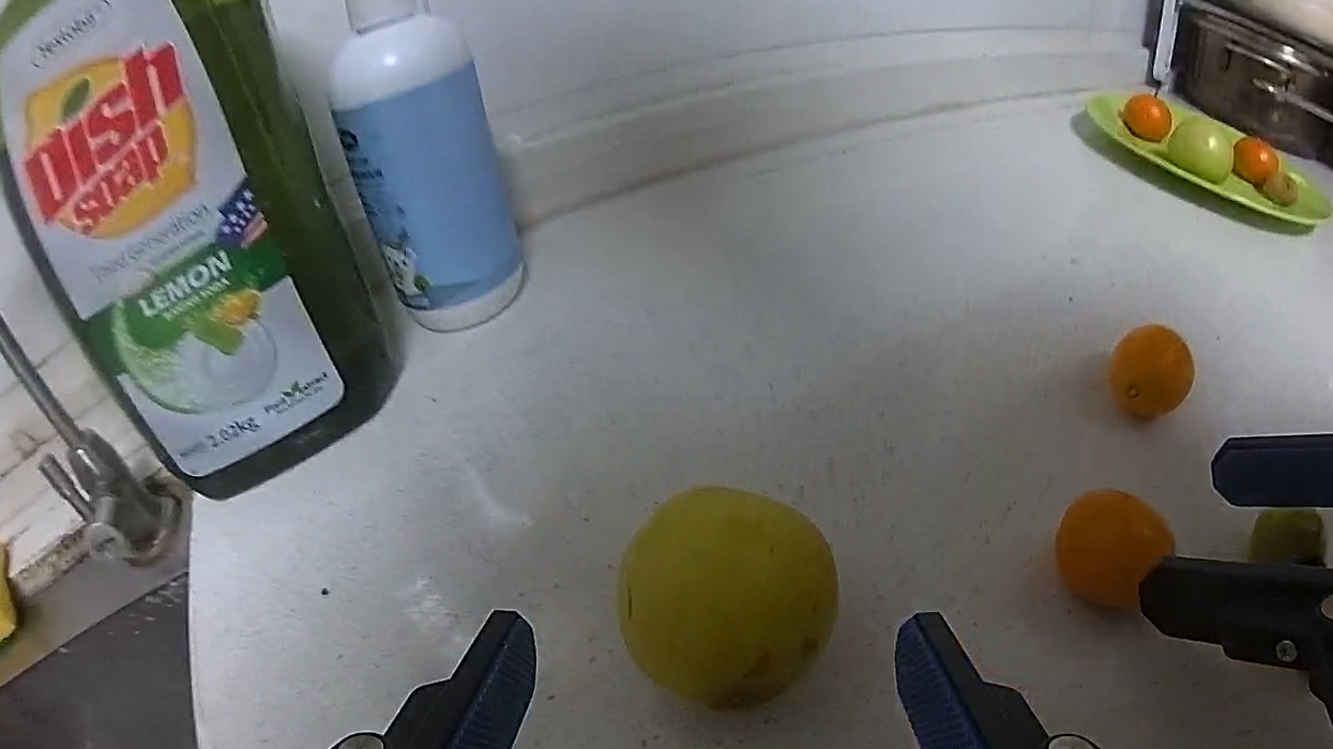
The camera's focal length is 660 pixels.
[request] In a horizontally flipped copy of this image, which side of the green dish-soap bottle at (226,341) would the yellow-green round fruit at (725,587) be on, left or right?
[reply] left
[request] Reading the image line by line, starting at the top like a page of text, which of the yellow-green round fruit at (725,587) or the green dish-soap bottle at (226,341) comes earlier?
[reply] the green dish-soap bottle
[request] If I nudge the yellow-green round fruit at (725,587) closer to the green dish-soap bottle at (226,341), which way does it travel in the photo, left or right?
[reply] left
